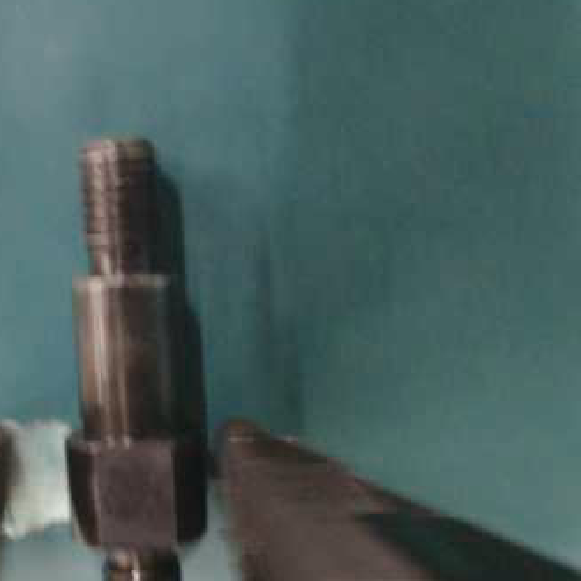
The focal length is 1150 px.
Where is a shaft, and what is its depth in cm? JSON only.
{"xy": [126, 375], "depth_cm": 16.8}
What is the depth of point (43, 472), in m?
0.171
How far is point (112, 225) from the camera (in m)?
0.164
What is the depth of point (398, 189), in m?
0.163
